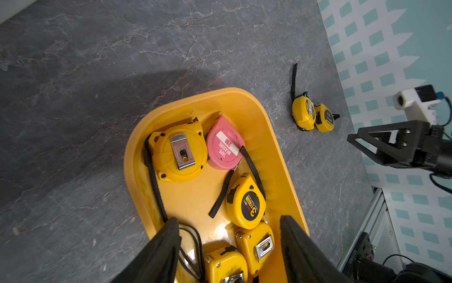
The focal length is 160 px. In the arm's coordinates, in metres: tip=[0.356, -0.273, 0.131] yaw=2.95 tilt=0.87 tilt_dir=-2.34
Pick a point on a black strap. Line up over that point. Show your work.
Black strap: pixel (215, 207)
Going straight down, the gripper lands at: (177, 201)
Offset right in the picture ~ 0.052 m
Offset up in the picture ~ -0.011 m
Picture right, in the arm's axes = (cos(yaw), sin(yaw)) = (cos(2.95), sin(2.95)) = (-0.982, 0.190)
Picture up, in the arm's axes = (-sin(yaw), cos(yaw)) = (-0.190, -0.982)
Move = offset right * picture right + offset up * picture up = 0.052 * (-0.982, 0.190) + (-0.011) * (-0.190, -0.982) = (-0.049, 0.021) m
Goal = tip + move = (0.356, -0.273) + (-0.049, 0.021) = (0.307, -0.252) m
Distance to move = sqrt((-0.049)**2 + 0.021**2) = 0.053 m
Lined up already (within 0.02 m)? 0.053 >= 0.02, so no
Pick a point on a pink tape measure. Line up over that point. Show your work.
Pink tape measure: pixel (225, 142)
Going straight down, the gripper lands at: (177, 201)
Offset right in the picture ~ 0.054 m
Offset up in the picture ~ 0.070 m
Picture right, in the arm's axes = (cos(yaw), sin(yaw)) = (cos(2.95), sin(2.95)) = (-0.982, 0.190)
Picture up, in the arm's axes = (-sin(yaw), cos(yaw)) = (-0.190, -0.982)
Move = offset right * picture right + offset up * picture up = 0.054 * (-0.982, 0.190) + 0.070 * (-0.190, -0.982) = (-0.066, -0.058) m
Goal = tip + move = (0.356, -0.273) + (-0.066, -0.058) = (0.290, -0.331) m
Distance to move = sqrt((-0.066)**2 + (-0.058)**2) = 0.088 m
Lined up already (within 0.02 m)? 0.088 >= 0.02, so no
